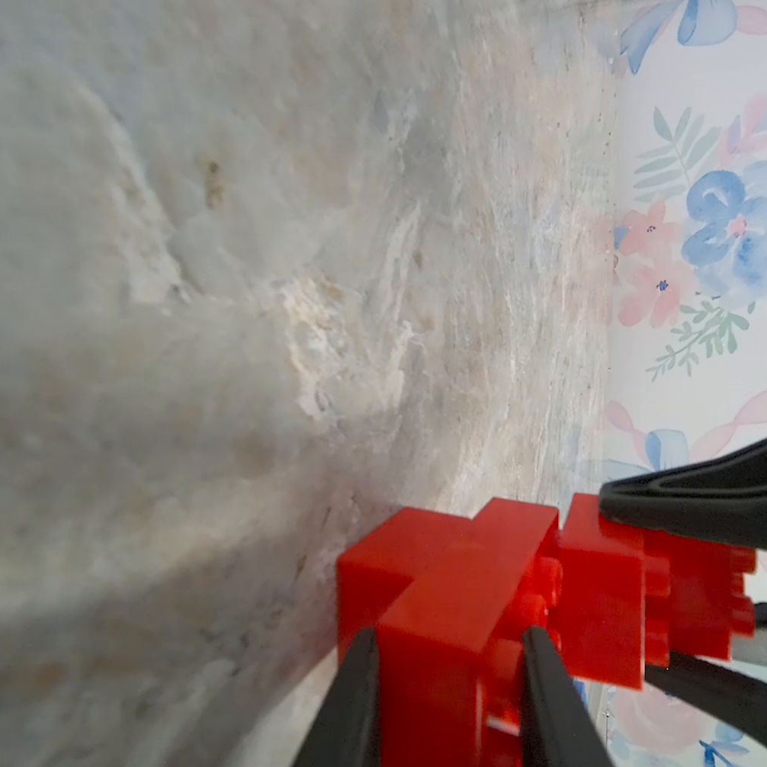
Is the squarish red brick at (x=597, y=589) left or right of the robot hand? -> Right, that's it.
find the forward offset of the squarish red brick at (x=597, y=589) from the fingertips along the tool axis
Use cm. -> The squarish red brick at (x=597, y=589): 1.9 cm.
